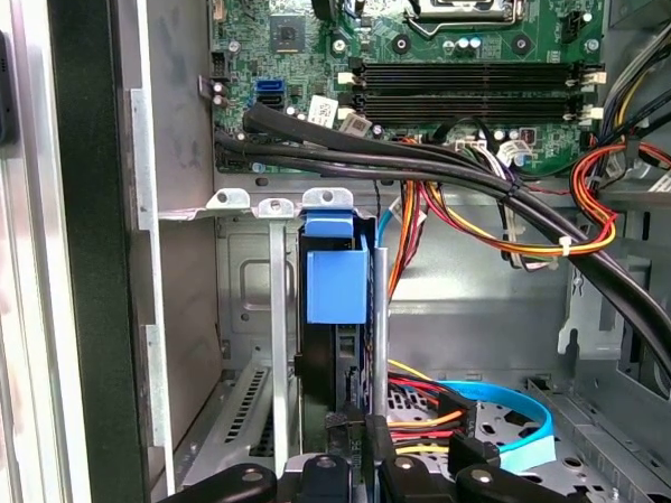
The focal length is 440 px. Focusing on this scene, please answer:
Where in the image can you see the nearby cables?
[445, 215]

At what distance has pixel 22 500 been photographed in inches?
13.32

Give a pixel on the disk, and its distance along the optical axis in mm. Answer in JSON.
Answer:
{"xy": [336, 320], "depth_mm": 156}

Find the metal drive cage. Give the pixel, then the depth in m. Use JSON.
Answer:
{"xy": [273, 320], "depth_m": 0.160}

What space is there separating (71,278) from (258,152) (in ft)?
0.406

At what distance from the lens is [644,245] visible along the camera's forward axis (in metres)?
0.241

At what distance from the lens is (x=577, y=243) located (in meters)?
0.209

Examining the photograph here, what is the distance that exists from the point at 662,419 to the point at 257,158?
252 mm

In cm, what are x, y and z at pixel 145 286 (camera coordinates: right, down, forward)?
(-6.3, 1.2, 14.6)

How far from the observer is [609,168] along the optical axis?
27.4 centimetres

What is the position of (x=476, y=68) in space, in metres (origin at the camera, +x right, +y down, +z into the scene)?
(0.088, -0.114, 0.278)

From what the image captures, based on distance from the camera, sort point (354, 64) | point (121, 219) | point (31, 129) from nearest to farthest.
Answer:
point (121, 219) < point (354, 64) < point (31, 129)

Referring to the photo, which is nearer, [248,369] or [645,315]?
[645,315]

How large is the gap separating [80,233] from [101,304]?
23 millimetres

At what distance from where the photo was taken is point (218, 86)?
0.909 feet

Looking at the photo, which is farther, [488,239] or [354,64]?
[354,64]

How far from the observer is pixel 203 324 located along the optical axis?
27.2cm

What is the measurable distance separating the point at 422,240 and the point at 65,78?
0.234 meters

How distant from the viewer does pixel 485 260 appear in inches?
12.36

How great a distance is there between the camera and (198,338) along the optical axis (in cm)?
26.0
